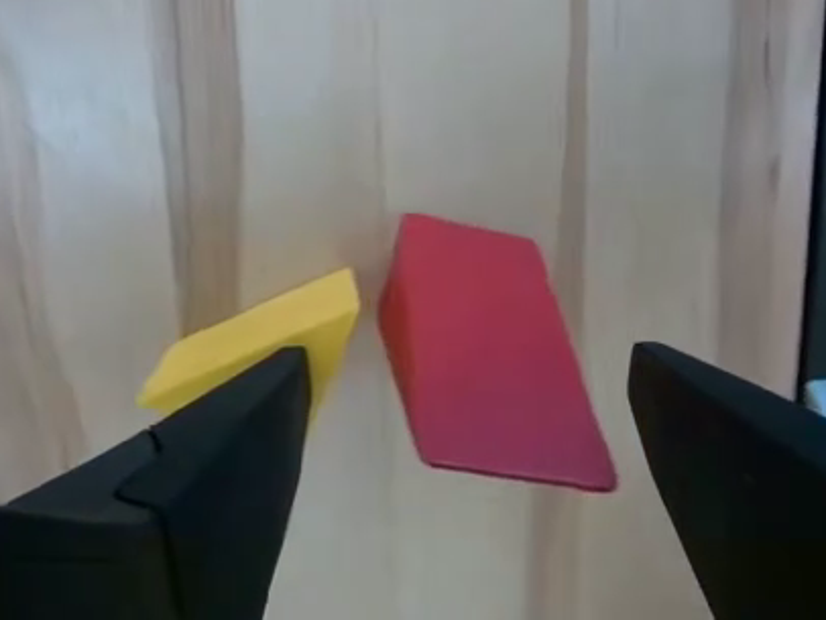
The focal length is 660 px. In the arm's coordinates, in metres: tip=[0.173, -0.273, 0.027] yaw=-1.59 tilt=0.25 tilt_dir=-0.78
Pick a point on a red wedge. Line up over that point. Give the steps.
Red wedge: pixel (491, 354)
Where the gripper would land: (466, 375)
Error right in the picture: about 0.004 m
Error up in the picture: about 0.005 m
Picture right, in the arm's axes = (cos(yaw), sin(yaw)) = (cos(-1.59), sin(-1.59)) = (-0.019, -1.000)
Picture up, in the arm's axes = (-sin(yaw), cos(yaw)) = (1.000, -0.019)
Move = error right * picture right + error up * picture up = 0.004 * (-0.019, -1.000) + 0.005 * (1.000, -0.019) = (0.005, -0.004) m
New position = tip + move = (0.173, -0.273) + (0.005, -0.004) = (0.178, -0.277) m
Distance to move = sqrt(0.005^2 + (-0.004)^2) = 0.006 m
Already lined up (within 0.02 m)? 0.006 < 0.02, so yes
